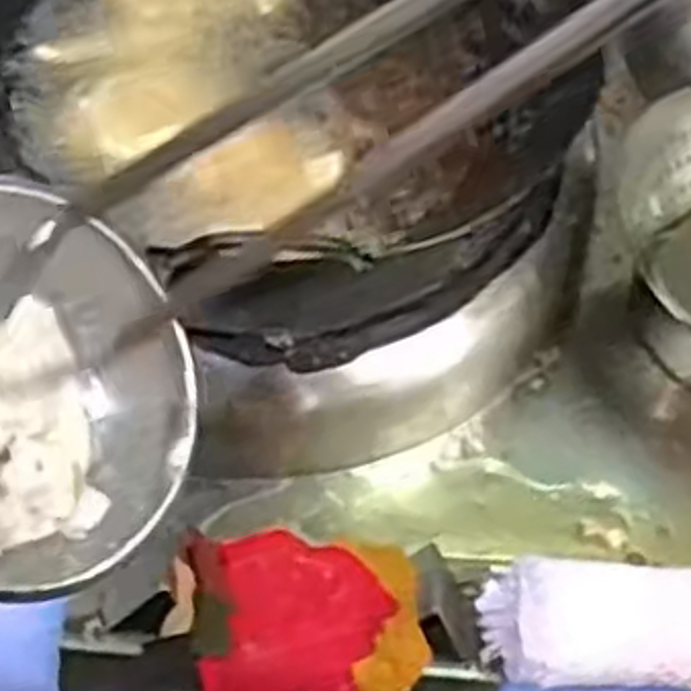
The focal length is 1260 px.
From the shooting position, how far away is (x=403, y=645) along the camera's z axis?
0.692 meters

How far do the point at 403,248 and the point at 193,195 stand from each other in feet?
0.444

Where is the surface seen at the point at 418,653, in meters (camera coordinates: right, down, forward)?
(0.041, 0.171, 0.690)

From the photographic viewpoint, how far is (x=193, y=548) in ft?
2.377

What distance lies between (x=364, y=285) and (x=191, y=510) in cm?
18.9

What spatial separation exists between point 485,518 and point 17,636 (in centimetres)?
33.9

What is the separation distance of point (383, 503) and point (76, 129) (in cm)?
32.2

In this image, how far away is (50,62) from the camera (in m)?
0.857

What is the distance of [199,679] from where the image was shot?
68.1 cm

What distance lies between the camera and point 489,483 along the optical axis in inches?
34.76

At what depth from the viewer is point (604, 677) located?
2.290ft

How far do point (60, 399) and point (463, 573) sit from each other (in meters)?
0.303

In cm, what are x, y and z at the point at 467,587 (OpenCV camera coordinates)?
(7.3, 14.6, 75.4)

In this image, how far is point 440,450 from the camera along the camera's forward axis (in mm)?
903

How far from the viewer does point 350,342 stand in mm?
841

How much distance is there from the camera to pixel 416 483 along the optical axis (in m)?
0.891

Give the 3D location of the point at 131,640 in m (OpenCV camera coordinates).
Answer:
(-0.118, 0.163, 0.680)
